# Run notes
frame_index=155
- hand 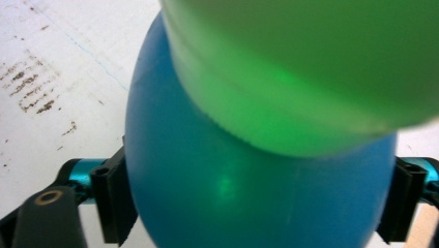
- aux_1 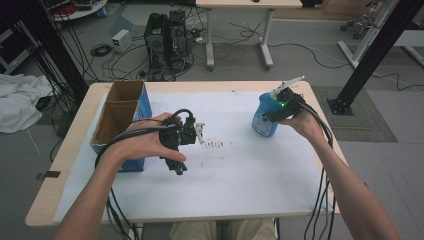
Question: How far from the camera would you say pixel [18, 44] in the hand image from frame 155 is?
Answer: 22.5 cm

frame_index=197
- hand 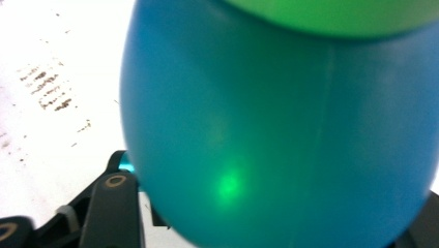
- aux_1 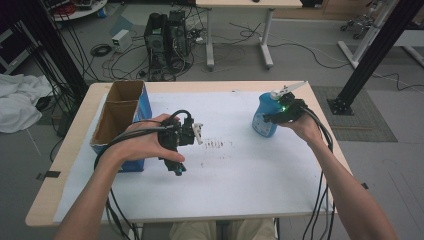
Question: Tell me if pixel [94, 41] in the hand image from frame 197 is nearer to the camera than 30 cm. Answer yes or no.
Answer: Yes

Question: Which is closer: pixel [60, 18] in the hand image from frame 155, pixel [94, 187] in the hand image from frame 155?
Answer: Pixel [94, 187] in the hand image from frame 155

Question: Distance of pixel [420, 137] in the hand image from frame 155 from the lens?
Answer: 23.1 cm

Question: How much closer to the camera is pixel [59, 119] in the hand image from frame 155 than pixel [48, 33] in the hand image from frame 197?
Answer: 4.3 cm

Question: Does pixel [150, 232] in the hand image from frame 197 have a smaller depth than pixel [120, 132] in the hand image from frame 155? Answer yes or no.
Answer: Yes

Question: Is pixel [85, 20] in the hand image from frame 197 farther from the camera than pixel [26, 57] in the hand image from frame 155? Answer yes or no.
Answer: Yes

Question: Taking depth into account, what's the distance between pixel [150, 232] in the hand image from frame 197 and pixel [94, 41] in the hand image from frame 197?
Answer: 20.3 cm

